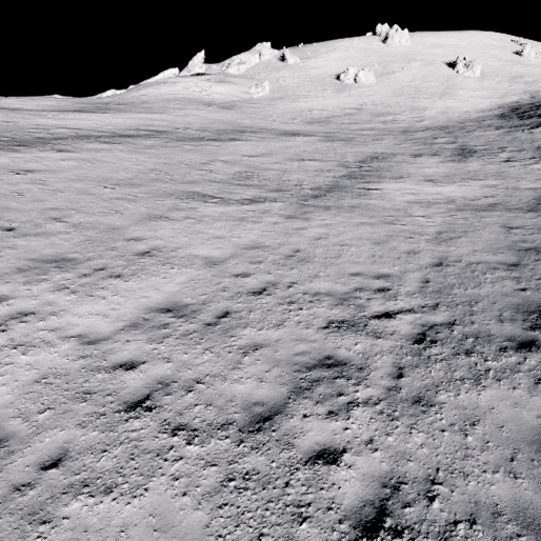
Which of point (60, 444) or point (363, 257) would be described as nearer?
point (60, 444)

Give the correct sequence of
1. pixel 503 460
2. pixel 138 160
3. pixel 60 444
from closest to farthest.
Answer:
1. pixel 503 460
2. pixel 60 444
3. pixel 138 160

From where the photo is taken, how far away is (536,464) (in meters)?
4.51

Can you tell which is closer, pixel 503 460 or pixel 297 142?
pixel 503 460

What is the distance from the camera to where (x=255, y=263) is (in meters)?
10.5

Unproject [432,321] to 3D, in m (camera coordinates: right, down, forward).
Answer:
(3.86, 1.23, 7.75)

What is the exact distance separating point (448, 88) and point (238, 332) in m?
77.3

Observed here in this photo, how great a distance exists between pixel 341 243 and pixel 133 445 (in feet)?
29.1

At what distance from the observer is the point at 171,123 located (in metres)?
35.1

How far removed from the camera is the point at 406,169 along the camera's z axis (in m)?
21.9

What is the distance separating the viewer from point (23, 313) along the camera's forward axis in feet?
26.1

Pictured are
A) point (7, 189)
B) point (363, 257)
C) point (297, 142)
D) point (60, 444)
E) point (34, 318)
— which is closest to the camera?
point (60, 444)

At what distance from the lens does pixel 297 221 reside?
1368 cm

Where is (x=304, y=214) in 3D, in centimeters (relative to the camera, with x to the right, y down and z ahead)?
(149, -236, 1446)

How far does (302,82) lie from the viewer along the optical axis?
71.6 metres

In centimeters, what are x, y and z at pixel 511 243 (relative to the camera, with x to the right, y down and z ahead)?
(851, -93, 1149)

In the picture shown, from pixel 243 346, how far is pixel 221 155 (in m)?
18.7

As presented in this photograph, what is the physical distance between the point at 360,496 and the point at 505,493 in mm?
1961

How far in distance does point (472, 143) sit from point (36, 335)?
117ft

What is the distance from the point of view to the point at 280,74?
254 feet

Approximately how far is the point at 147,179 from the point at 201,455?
1502 centimetres

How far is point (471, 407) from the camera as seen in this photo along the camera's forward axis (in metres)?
5.48
